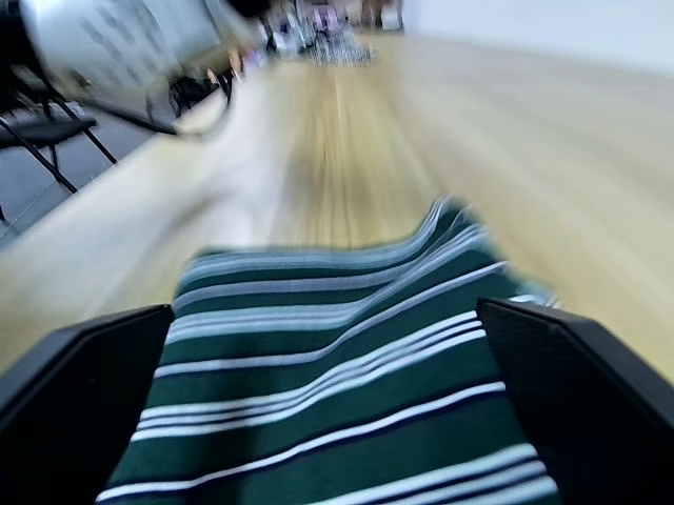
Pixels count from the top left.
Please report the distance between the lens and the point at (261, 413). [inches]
That's 5 in.
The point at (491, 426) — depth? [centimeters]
It's 12 cm away.
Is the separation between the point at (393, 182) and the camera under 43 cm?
yes
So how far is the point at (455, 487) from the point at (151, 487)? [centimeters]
It comes to 11 cm.
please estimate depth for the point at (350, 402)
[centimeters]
Roughly 13 cm from the viewpoint.
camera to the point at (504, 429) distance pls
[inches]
It's about 5 in away.
